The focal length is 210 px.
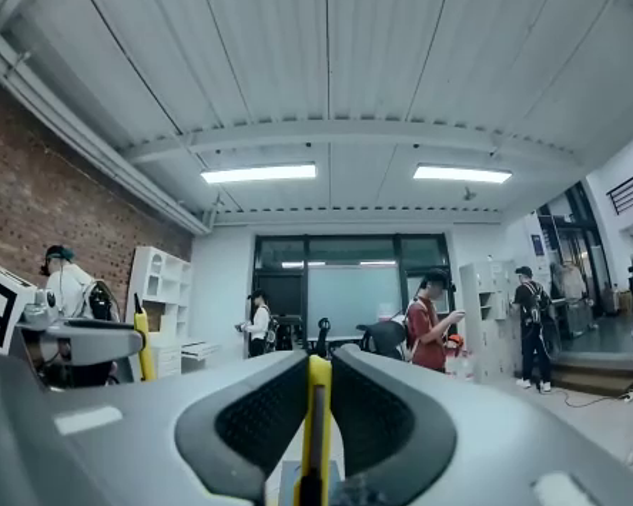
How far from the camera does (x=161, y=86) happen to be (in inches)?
50.09

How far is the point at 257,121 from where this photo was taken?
1.784 m

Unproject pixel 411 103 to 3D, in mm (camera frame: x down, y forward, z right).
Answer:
(-1288, 1531, 818)

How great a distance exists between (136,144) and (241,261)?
7.531 feet

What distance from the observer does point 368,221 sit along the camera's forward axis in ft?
11.370

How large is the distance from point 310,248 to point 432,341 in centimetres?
267.0

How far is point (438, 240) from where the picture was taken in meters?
3.730

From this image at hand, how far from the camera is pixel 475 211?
337.2 cm

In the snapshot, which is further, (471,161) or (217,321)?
(217,321)

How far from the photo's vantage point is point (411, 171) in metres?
2.483

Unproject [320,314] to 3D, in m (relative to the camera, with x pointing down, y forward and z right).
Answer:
(1.021, 3.515, 0.058)

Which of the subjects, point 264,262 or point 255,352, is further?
point 264,262

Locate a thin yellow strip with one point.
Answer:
(320, 453)

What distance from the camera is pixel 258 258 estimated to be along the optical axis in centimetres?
381.0

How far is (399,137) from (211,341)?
12.344ft

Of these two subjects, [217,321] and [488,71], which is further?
[217,321]

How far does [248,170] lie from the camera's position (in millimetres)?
1937

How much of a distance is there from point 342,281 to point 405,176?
1.972 m
